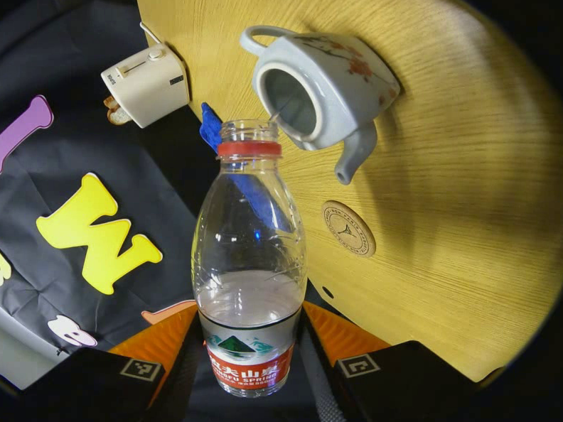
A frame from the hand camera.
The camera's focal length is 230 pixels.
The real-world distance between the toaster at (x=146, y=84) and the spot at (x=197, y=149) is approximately 27.4 centimeters.
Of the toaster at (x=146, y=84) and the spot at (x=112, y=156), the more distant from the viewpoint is the spot at (x=112, y=156).
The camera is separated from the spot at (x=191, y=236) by 55.8 centimeters.
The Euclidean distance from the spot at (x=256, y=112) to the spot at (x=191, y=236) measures 40.2 centimeters.
